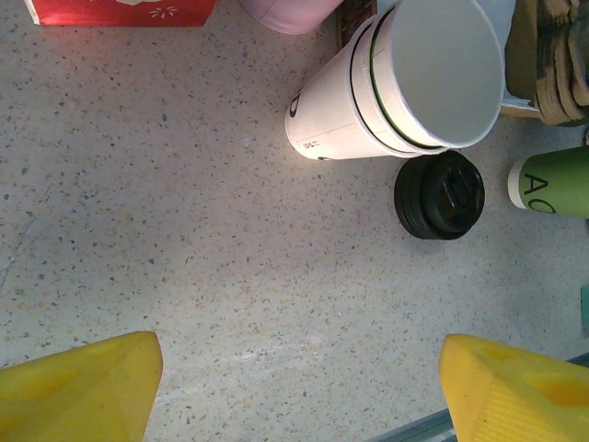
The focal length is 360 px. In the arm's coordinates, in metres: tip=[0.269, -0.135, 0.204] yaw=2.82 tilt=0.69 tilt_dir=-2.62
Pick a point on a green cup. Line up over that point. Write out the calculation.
Green cup: at (548, 183)
Spot straight below the gripper: (173, 272)
Offset right in the picture ≈ 0.374 m
Offset up in the picture ≈ 0.082 m
Picture right, in the arm's axes = (cos(yaw), sin(yaw)) = (cos(2.82), sin(2.82)) = (-0.949, 0.316)
Picture up, in the arm's axes = (-sin(yaw), cos(yaw)) = (-0.316, -0.949)
Move = offset right * picture right + offset up * picture up = 0.374 * (-0.949, 0.316) + 0.082 * (-0.316, -0.949) = (-0.381, 0.040) m
New position = tip + move = (0.269, -0.135) + (-0.381, 0.040) = (-0.112, -0.095) m
Distance to move = sqrt((-0.381)^2 + 0.040^2) = 0.383 m
Lined up already (within 0.02 m)? 0.383 >= 0.02, so no
